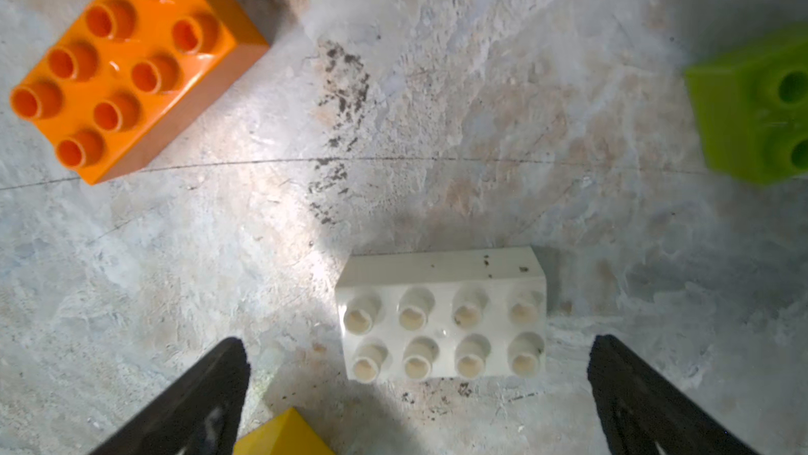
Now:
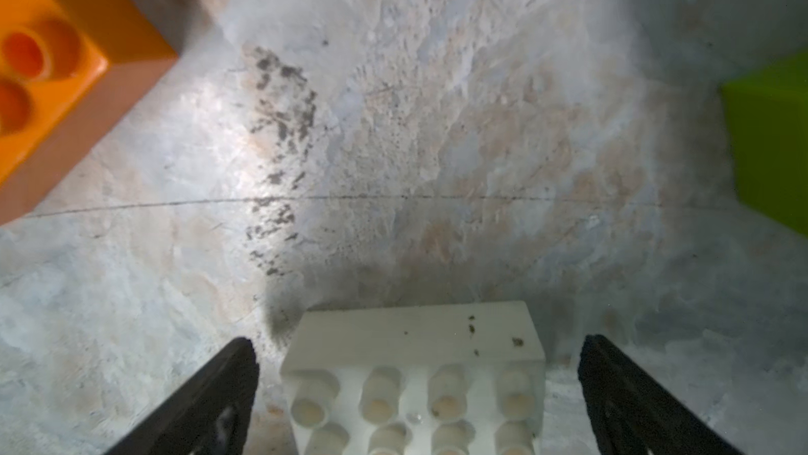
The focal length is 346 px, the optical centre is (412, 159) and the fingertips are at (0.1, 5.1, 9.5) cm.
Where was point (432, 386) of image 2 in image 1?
[455, 303]
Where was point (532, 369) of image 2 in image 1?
[536, 287]
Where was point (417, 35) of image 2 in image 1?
[447, 31]
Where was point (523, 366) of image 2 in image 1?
[529, 285]
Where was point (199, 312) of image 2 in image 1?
[265, 255]
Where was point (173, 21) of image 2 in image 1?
[268, 21]
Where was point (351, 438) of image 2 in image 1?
[388, 353]
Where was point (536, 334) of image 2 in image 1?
[539, 265]
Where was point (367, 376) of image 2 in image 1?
[403, 294]
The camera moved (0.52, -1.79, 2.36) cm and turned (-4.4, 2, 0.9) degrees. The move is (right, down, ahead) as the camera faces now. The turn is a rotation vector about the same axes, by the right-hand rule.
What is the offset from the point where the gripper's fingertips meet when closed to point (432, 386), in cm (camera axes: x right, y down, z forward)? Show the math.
Same point in image 1: (455, 303)
Lens distortion: small
Without the rotation = (455, 303) rotated by (4.4, -2, -0.9) degrees = (444, 272)
Parallax in y = 272 - 386 = -114 px
Pixels from centre = 272 - 159 = 113 px
Depth = (focal length * move down - pixels from centre * move ahead) / parallax = (346 * (-1.79) - 113 * 2.36) / (-114) = (-619.34 - 266.68) / (-114) = -886.02 / (-114) = 7.8 cm
Right of the camera: about 0.4 cm
Down from the camera: about 4.8 cm
Offset = (right, down, depth) - fingertips = (0.4, 4.8, 7.8) - (0.1, 5.1, 9.5) = (0.3, -0.3, -1.7) cm
Would closing now pinch that exact spot? maybe
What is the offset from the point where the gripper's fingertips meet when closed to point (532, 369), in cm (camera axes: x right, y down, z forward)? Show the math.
Same point in image 1: (536, 287)
Lens distortion: small
Without the rotation = (536, 287) rotated by (4.4, -2, -0.9) degrees = (521, 254)
Parallax in y = 254 - 369 = -115 px
Pixels from centre = 254 - 159 = 95 px
Depth = (focal length * move down - pixels from centre * move ahead) / parallax = (346 * (-1.79) - 95 * 2.36) / (-115) = (-619.34 - 224.2) / (-115) = -843.54 / (-115) = 7.3 cm
Right of the camera: about 2.5 cm
Down from the camera: about 4.2 cm
Offset = (right, down, depth) - fingertips = (2.5, 4.2, 7.3) - (0.1, 5.1, 9.5) = (2.4, -0.9, -2.2) cm
Would closing now pinch that exact spot? maybe
